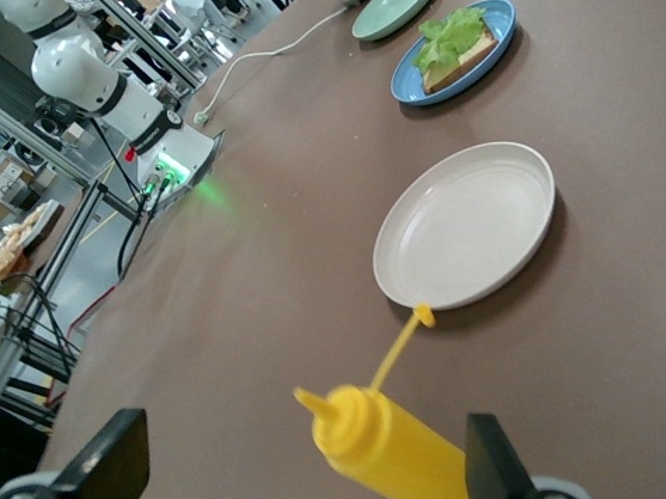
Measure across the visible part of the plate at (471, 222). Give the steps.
Actual size ~ 19.7 cm
Edges: (392, 300), (538, 153)
Apparent size = sqrt((538 - 392)**2 + (300 - 153)**2) = 207 px
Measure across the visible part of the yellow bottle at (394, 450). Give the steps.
Actual size ~ 4.5 cm
Edges: (373, 489), (413, 416)
Apparent size = sqrt((413 - 373)**2 + (489 - 416)**2) = 83 px
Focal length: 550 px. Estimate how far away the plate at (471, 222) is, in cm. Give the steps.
Depth = focal length * actual size / apparent size = 550 * 19.7 / 207 = 52.3 cm
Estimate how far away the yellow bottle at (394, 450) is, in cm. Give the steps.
Depth = focal length * actual size / apparent size = 550 * 4.5 / 83 = 29.8 cm
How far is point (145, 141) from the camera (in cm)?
122.9
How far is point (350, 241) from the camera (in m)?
0.676
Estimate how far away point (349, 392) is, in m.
0.297
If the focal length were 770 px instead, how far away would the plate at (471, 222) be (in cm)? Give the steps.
Depth = focal length * actual size / apparent size = 770 * 19.7 / 207 = 73.3 cm
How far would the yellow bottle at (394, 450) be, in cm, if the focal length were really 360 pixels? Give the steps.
Depth = focal length * actual size / apparent size = 360 * 4.5 / 83 = 19.5 cm
